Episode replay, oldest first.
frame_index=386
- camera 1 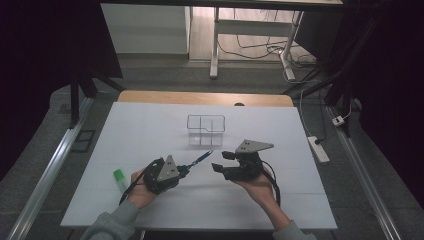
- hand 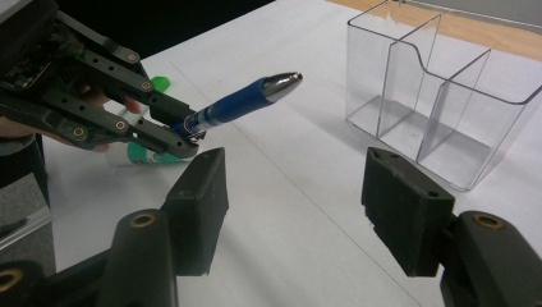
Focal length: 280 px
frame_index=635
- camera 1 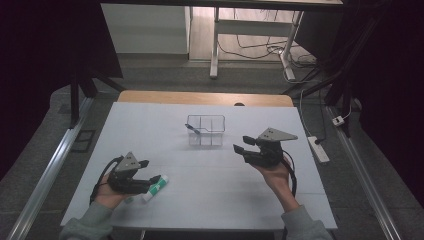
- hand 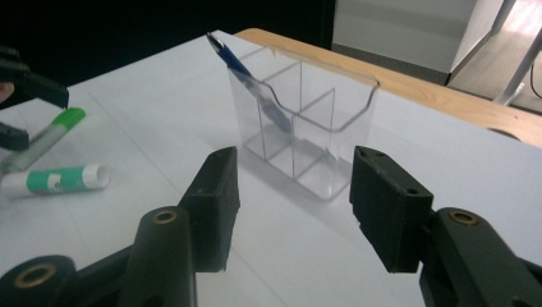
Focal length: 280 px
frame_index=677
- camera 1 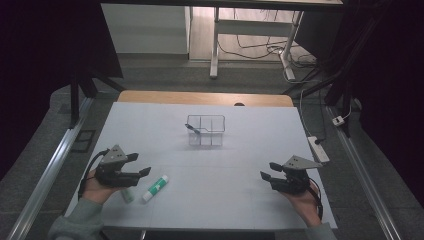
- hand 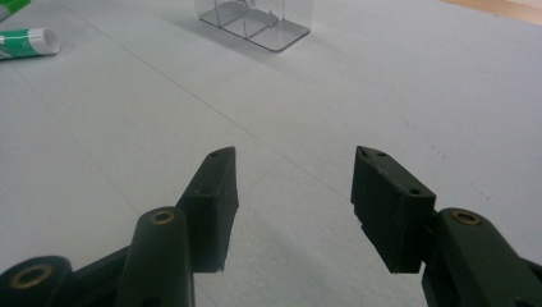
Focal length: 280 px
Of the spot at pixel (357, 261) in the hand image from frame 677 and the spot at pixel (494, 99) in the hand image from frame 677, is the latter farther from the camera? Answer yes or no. yes
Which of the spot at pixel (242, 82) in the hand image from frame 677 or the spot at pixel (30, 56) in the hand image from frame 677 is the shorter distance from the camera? the spot at pixel (242, 82) in the hand image from frame 677
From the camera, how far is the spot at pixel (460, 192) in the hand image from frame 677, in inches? around 6.7 inches
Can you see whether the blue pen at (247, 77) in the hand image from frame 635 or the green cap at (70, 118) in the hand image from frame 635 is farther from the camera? the green cap
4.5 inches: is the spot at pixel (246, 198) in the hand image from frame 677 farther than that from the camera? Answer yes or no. yes
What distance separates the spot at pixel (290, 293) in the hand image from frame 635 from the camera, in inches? around 8.0 inches
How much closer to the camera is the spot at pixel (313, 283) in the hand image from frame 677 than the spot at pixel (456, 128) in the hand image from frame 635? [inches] 7.2 inches
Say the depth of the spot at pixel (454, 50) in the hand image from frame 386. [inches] around 8.5 inches
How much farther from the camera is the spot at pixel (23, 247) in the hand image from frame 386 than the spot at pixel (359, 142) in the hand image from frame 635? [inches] 34.4 inches
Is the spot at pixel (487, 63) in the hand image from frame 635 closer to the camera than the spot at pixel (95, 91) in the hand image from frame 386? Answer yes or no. no
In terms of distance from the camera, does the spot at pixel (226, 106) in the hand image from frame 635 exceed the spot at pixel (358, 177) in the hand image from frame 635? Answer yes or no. yes
